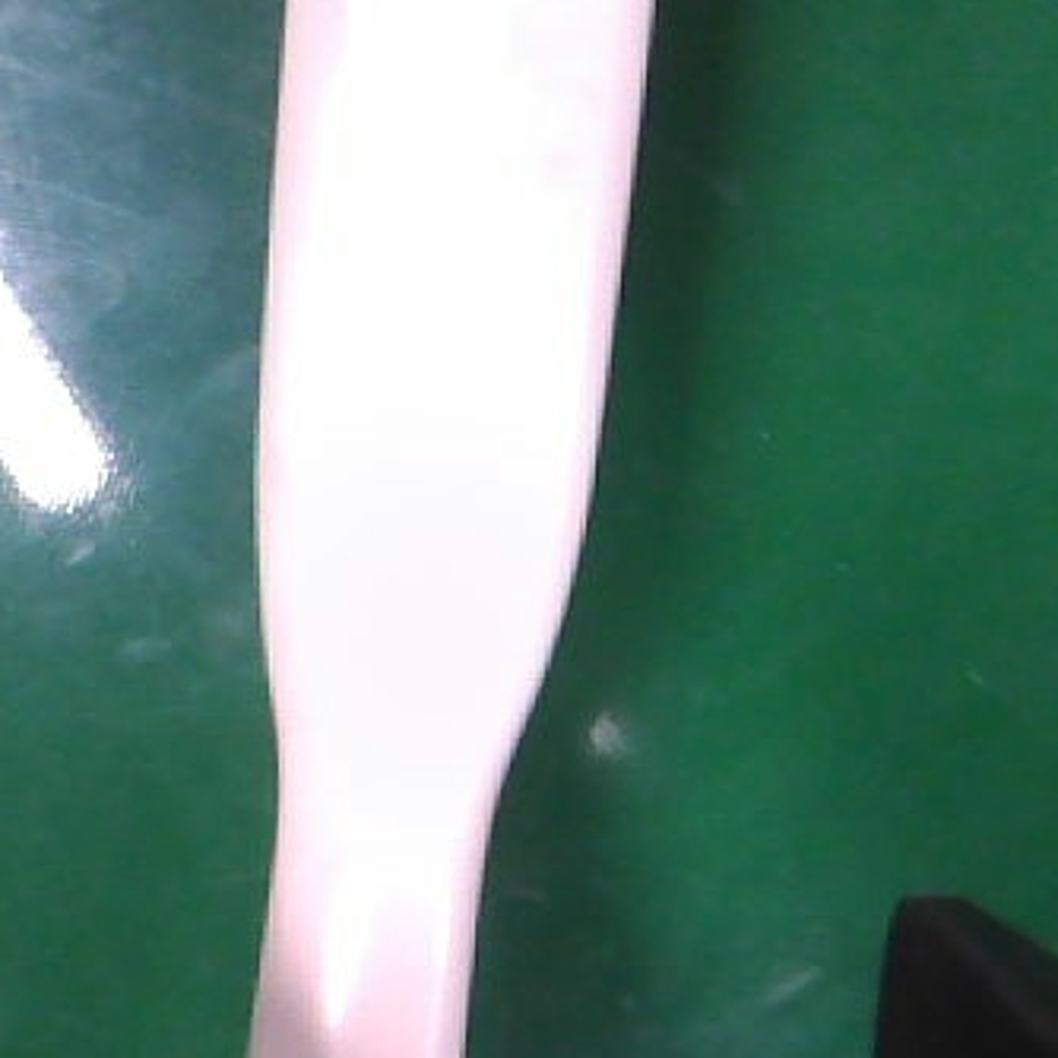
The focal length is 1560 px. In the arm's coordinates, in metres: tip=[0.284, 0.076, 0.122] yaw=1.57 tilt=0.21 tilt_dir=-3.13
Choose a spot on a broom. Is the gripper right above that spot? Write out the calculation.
Broom: pixel (432, 407)
Spot straight below the gripper: (393, 821)
Error right in the image ≈ 0.004 m
Error up in the image ≈ 0.047 m
Image right, in the arm's axes = (cos(yaw), sin(yaw)) = (cos(1.57), sin(1.57)) = (0.001, 1.000)
Image up, in the arm's axes = (-sin(yaw), cos(yaw)) = (-1.000, 0.001)
Move = error right * image right + error up * image up = 0.004 * (0.001, 1.000) + 0.047 * (-1.000, 0.001) = (-0.047, 0.004) m
Goal = tip + move = (0.284, 0.076) + (-0.047, 0.004) = (0.237, 0.080) m
Distance to move = sqrt((-0.047)^2 + 0.004^2) = 0.047 m
Lined up (within 0.02 m)? 0.047 >= 0.02, so no
